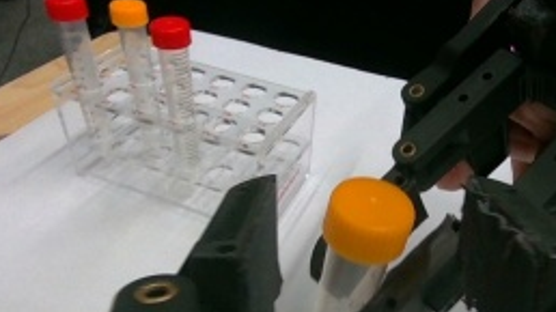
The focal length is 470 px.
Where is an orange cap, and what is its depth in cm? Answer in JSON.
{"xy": [369, 216], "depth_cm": 10.9}
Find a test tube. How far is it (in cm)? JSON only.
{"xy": [171, 29], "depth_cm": 24.9}
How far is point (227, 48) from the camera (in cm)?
52.2
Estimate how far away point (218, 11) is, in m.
1.213
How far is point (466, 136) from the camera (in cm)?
15.4
